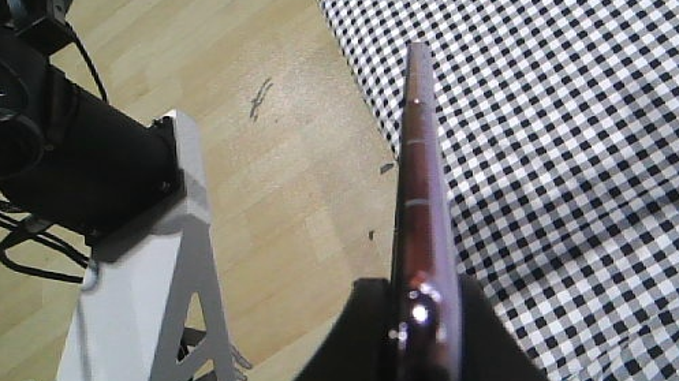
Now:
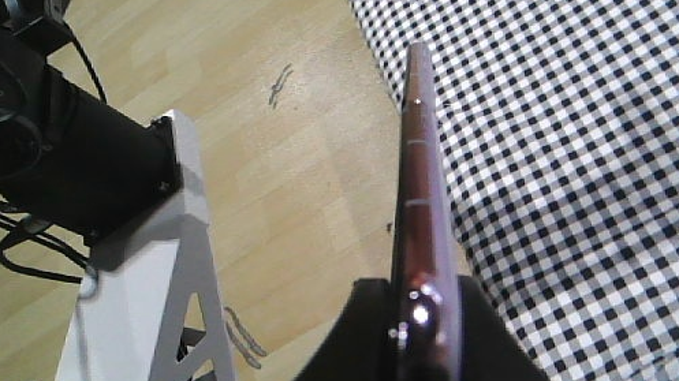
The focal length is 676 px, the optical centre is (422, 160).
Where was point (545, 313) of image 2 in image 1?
[518, 303]
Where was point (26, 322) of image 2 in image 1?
[10, 344]
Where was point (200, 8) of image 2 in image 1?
[179, 25]
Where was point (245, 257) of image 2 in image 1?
[228, 269]
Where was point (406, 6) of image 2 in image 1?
[379, 13]
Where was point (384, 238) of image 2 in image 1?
[367, 245]
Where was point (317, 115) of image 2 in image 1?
[298, 126]
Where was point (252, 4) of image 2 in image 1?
[231, 20]
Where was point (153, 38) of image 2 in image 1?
[133, 56]
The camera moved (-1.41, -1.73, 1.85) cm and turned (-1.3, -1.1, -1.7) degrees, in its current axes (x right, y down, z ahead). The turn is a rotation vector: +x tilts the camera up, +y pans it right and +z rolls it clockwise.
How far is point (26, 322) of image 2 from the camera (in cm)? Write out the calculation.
Match in image 1: (10, 344)
Lens distortion: small
Corrected for the turn = (10, 344) rotated by (1.3, 1.1, 1.7) degrees = (25, 314)
Parallax in y = 314 - 322 = -8 px, too small to triangulate
Depth by eye ≈ 178.5 cm
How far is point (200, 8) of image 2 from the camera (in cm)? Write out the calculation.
Match in image 1: (179, 25)
Lens distortion: small
Corrected for the turn = (179, 25) rotated by (1.3, 1.1, 1.7) degrees = (197, 3)
Parallax in y = 3 - 8 = -5 px, too small to triangulate
Depth by eye ≈ 209.8 cm
